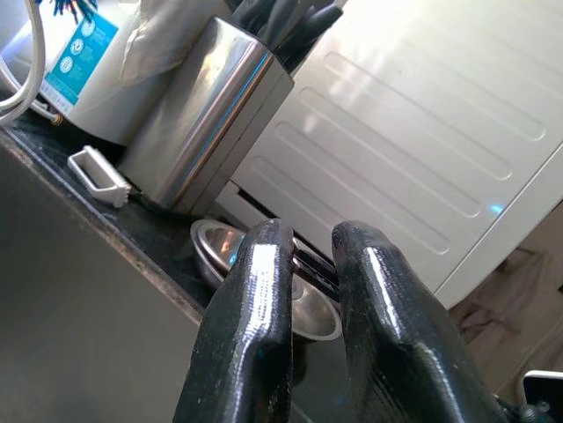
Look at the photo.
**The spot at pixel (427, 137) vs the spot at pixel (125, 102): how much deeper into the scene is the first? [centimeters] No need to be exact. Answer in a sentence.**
My estimate is 22 centimetres.

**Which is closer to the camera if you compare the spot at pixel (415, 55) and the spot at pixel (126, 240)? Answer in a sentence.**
The spot at pixel (126, 240) is closer to the camera.

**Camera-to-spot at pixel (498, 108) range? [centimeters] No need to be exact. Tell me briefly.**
Roughly 62 centimetres.

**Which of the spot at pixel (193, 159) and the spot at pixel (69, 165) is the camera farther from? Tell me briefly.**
Looks like the spot at pixel (193, 159).

